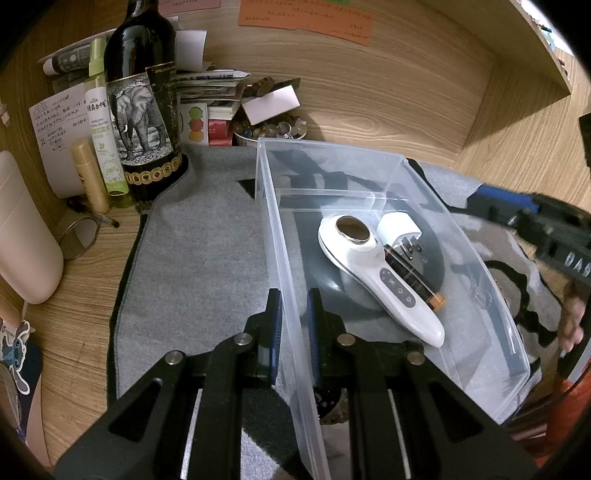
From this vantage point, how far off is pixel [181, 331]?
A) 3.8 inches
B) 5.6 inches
B
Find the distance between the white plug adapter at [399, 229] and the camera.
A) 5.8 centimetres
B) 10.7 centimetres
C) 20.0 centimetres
C
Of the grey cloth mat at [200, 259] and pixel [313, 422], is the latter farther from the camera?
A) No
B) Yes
A
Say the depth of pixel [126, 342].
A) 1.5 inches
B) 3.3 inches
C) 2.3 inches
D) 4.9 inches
D
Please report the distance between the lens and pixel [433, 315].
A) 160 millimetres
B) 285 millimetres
A
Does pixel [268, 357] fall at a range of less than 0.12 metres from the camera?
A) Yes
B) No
A
